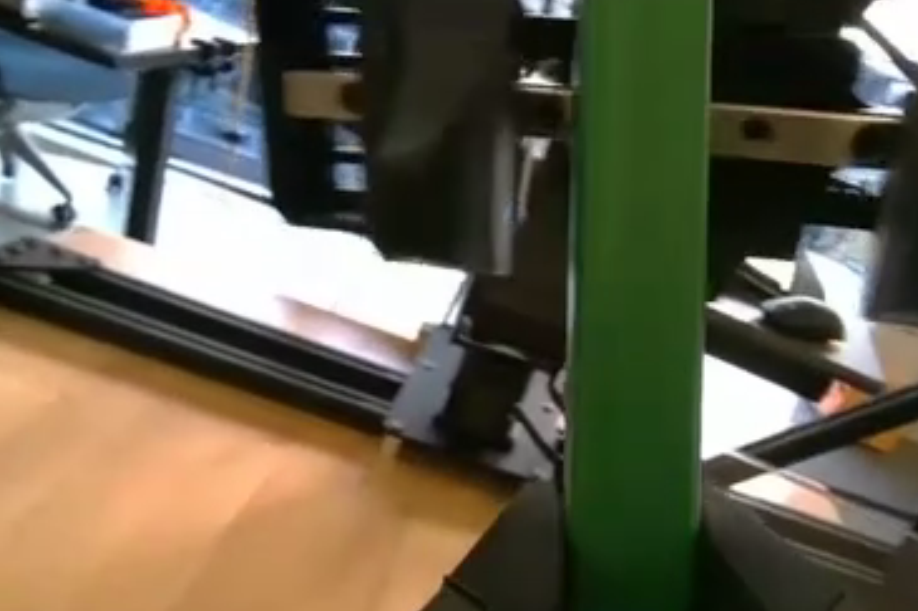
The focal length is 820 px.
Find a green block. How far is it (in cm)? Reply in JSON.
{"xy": [632, 559], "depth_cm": 9.1}
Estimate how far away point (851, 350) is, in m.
1.00
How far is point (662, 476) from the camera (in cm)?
9.2
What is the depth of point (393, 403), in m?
0.61
